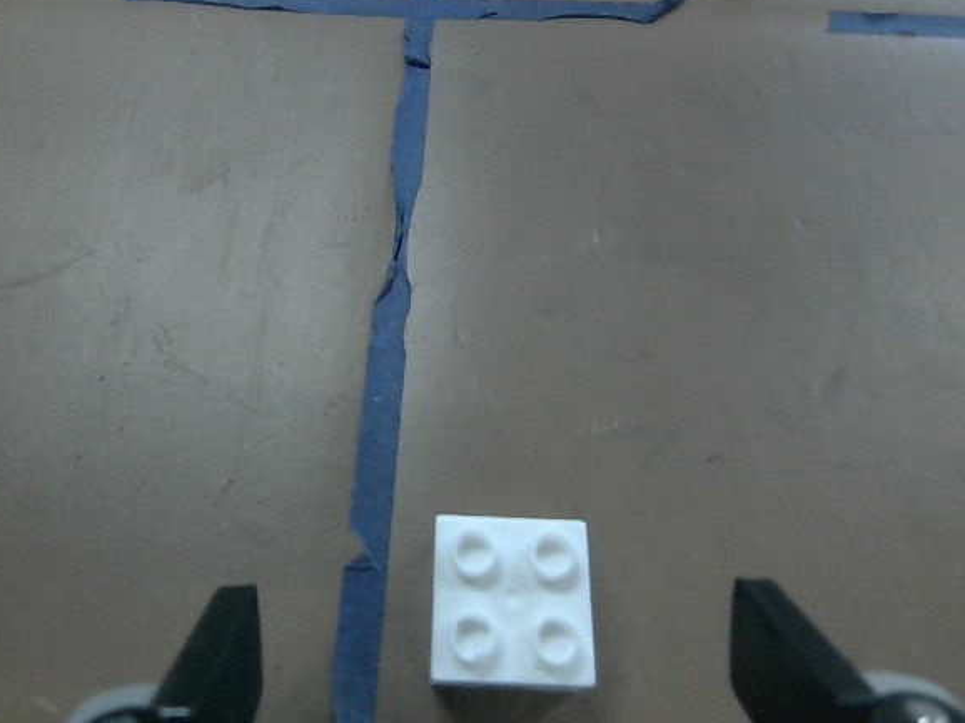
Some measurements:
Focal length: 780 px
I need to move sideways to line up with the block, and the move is 0.3 cm to the right.
